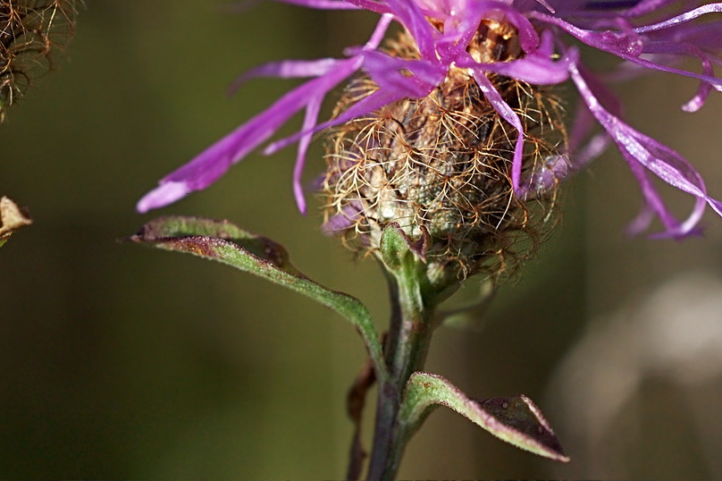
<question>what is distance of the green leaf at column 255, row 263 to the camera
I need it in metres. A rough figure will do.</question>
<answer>I'd estimate 0.08 metres.</answer>
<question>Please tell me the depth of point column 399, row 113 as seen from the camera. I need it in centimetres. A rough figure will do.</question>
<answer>Somewhere near 9 centimetres.</answer>
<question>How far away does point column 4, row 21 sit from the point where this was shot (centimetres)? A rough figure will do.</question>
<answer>About 8 centimetres.</answer>
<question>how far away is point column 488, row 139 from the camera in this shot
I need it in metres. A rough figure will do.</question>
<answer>The camera is 0.09 metres from point column 488, row 139.</answer>
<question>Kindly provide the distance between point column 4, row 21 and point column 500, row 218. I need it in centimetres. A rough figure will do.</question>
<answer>They're about 3 centimetres apart.</answer>
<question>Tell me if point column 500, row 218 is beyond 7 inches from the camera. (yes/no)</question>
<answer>No</answer>
